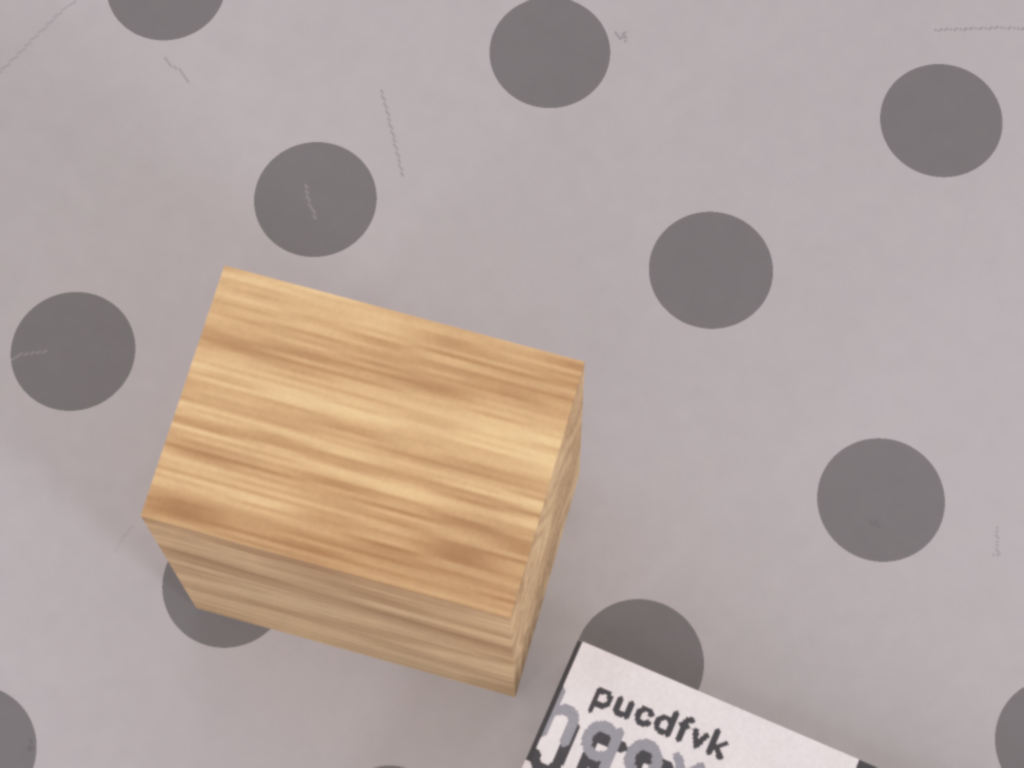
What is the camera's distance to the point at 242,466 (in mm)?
423

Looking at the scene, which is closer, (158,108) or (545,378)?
(545,378)

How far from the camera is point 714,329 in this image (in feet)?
1.651

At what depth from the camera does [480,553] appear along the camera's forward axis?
1.374 feet

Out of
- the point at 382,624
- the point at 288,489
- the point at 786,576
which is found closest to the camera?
the point at 288,489

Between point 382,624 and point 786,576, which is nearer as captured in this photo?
point 382,624

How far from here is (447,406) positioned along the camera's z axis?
1.398ft

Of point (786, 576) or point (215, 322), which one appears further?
point (786, 576)

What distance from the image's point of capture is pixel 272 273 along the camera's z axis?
0.508 metres

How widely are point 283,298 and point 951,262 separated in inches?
5.65

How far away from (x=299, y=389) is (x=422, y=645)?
2.30 inches

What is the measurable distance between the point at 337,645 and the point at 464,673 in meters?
0.026

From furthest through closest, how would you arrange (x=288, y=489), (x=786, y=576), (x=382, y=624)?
(x=786, y=576) → (x=382, y=624) → (x=288, y=489)

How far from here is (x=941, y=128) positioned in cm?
51.5

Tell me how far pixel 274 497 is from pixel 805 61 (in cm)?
15.9

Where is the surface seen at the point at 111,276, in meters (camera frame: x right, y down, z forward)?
(-0.077, -0.021, 0.508)

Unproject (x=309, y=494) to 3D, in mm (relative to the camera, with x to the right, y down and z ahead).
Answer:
(-32, 18, 422)

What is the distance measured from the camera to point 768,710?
482 millimetres

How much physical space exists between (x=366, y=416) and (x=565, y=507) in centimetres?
6.6

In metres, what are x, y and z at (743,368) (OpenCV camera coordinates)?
(0.044, -0.003, 0.501)

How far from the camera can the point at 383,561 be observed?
1.373 ft

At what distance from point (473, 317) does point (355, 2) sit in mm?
70

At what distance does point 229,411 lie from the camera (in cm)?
42.6
